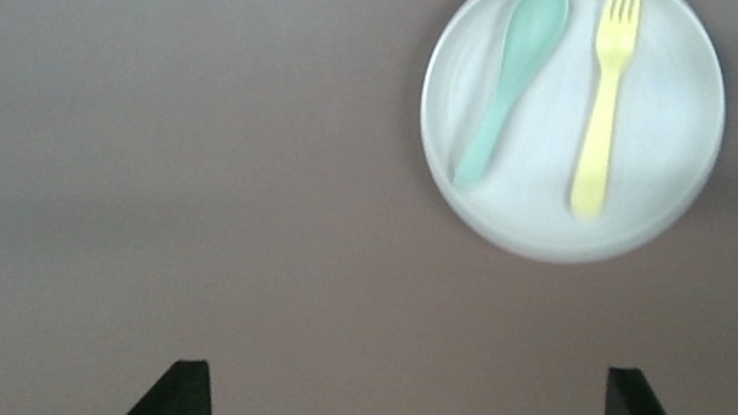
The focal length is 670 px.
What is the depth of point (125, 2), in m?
0.462
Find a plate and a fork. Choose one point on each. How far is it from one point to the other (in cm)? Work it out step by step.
Plate: at (671, 113), depth ≈ 45.9 cm
Fork: at (616, 31), depth ≈ 44.6 cm
Gap in the image plane ≈ 6.7 cm
Depth gap = 45.9 - 44.6 = 1.3 cm
Distance = sqrt(gap in the image plane^2 + depth gap^2) = sqrt(6.7^2 + 1.3^2) = 6.8 cm
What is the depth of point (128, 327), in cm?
51.1
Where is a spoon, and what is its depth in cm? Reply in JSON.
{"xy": [540, 12], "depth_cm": 44.4}
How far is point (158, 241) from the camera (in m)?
0.496
